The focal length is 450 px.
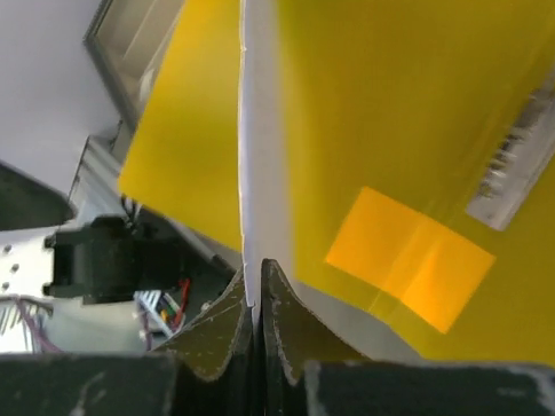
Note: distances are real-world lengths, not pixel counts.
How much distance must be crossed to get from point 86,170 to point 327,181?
0.507 meters

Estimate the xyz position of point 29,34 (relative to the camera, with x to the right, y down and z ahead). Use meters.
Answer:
(-0.338, -0.235, 0.601)

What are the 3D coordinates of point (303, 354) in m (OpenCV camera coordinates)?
(0.004, 0.025, 0.076)

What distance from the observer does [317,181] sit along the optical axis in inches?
14.02

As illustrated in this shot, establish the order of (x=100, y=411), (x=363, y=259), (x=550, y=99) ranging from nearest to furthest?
(x=100, y=411) < (x=550, y=99) < (x=363, y=259)

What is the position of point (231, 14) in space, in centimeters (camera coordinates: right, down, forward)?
(-3.4, -14.2, 32.8)

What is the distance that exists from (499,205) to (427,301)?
3.56 inches

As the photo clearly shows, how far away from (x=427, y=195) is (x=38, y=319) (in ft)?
2.383

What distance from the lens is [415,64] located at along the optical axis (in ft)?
1.092

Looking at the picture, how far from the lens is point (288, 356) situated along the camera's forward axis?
0.241 feet

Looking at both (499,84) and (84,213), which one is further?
(84,213)

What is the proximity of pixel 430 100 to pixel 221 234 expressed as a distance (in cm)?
19.1

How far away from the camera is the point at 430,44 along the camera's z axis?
32.8 centimetres

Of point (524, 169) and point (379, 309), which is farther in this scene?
point (379, 309)

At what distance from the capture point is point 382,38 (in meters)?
0.331

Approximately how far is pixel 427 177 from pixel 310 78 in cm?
11.8

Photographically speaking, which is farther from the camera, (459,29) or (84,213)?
(84,213)

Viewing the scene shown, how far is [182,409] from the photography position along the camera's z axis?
0.107ft

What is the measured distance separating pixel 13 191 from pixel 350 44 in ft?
0.813

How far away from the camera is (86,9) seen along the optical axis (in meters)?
0.628

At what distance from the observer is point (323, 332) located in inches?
3.43

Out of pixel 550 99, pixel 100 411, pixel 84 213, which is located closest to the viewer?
pixel 100 411

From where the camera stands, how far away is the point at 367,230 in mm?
361
